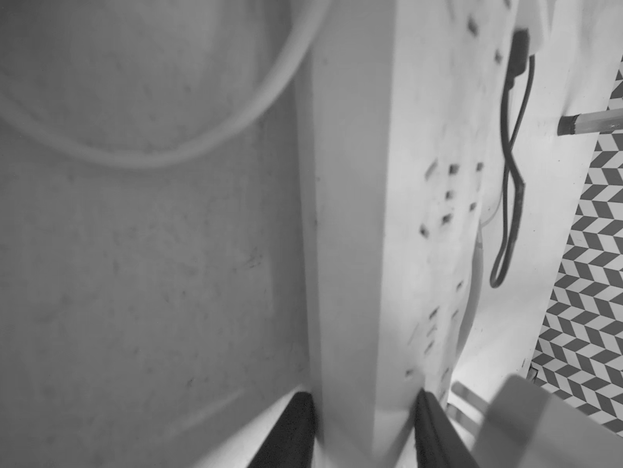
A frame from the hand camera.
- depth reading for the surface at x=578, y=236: 46.1 centimetres
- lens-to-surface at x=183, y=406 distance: 8.1 centimetres
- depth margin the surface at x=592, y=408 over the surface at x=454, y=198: 39.4 centimetres
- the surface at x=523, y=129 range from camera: 20.5 centimetres
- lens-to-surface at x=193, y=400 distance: 8.3 centimetres
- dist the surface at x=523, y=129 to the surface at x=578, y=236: 43.1 centimetres
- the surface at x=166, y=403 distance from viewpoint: 7.6 centimetres
